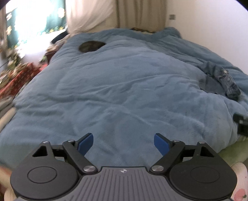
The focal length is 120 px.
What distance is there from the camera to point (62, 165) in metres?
0.055

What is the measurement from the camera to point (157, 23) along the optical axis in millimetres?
1402

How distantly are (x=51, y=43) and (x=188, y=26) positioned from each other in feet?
6.372

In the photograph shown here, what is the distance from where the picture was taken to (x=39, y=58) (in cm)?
160.6

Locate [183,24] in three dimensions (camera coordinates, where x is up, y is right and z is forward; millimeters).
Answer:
(1016, 781, 1148)

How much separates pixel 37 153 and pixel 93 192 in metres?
0.062

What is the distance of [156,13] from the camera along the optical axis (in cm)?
130.9

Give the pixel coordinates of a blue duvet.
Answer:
[118,86]

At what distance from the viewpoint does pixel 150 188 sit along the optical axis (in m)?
0.042

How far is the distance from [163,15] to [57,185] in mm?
1964

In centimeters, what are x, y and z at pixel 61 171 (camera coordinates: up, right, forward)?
(-3.9, -3.5, 4.9)

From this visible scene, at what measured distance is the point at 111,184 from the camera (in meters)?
0.045

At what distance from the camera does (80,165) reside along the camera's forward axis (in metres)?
0.059

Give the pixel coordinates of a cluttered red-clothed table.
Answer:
[13,77]

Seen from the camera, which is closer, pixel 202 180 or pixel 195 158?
pixel 202 180

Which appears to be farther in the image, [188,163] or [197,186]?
[188,163]

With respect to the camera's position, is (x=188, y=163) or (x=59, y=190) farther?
(x=188, y=163)

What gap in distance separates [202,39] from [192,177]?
1.384 meters

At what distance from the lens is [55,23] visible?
1417 mm
